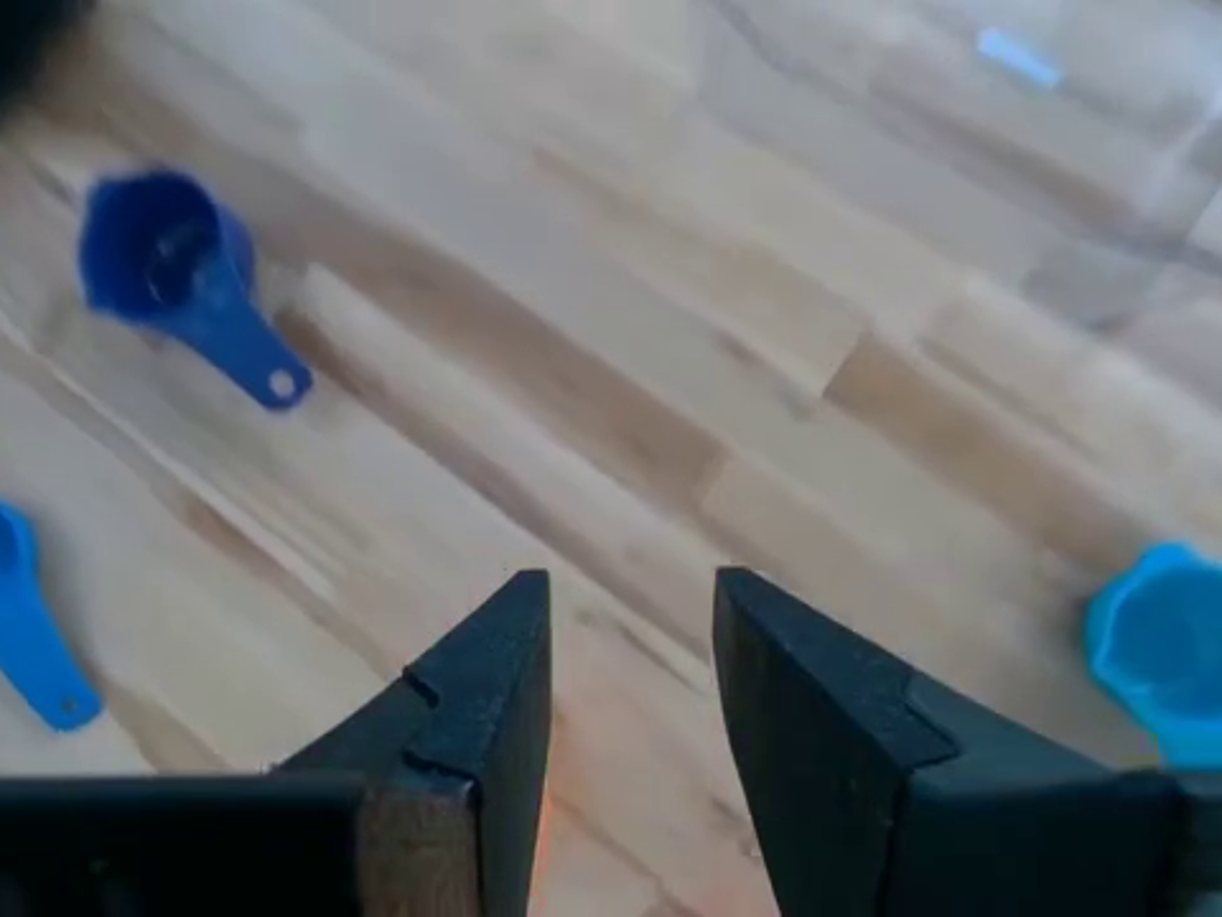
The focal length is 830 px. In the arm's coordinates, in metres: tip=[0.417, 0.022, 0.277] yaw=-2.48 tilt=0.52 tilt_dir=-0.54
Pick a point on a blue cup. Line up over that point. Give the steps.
Blue cup: pixel (1190, 645)
Where the gripper would land: (708, 574)
Gap right in the image ≈ 0.193 m
Gap up in the image ≈ -0.027 m
Image right, in the arm's axes = (cos(yaw), sin(yaw)) = (cos(-2.48), sin(-2.48)) = (-0.789, -0.614)
Image up, in the arm's axes = (-sin(yaw), cos(yaw)) = (0.614, -0.789)
Move = gap right × image right + gap up × image up = 0.193 × (-0.789, -0.614) + (-0.027) × (0.614, -0.789) = (-0.169, -0.097) m
Goal = tip + move = (0.417, 0.022) + (-0.169, -0.097) = (0.248, -0.075) m
Length of the move = √((-0.169)² + (-0.097)²) = 0.195 m
Lined up before the move (within 0.02 m)? 0.195 ≥ 0.02, so no
